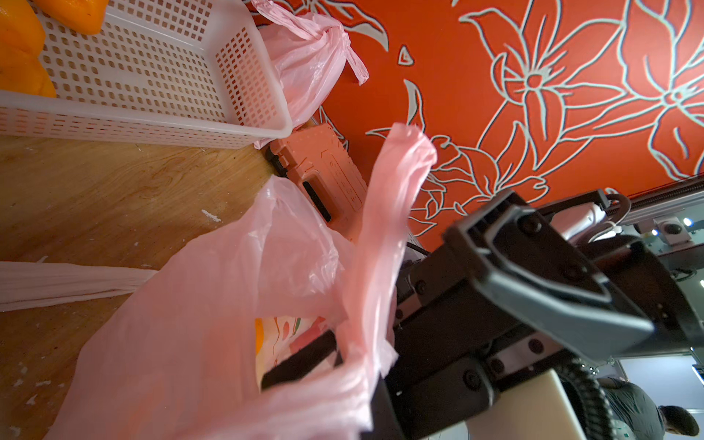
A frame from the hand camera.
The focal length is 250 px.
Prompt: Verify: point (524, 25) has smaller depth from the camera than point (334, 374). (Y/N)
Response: N

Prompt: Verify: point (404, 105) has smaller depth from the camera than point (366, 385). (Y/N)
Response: N

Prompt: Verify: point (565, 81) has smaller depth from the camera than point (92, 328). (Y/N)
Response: N

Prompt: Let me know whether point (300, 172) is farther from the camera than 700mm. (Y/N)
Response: N

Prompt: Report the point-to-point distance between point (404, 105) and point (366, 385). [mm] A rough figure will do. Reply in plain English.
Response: Just about 661mm.

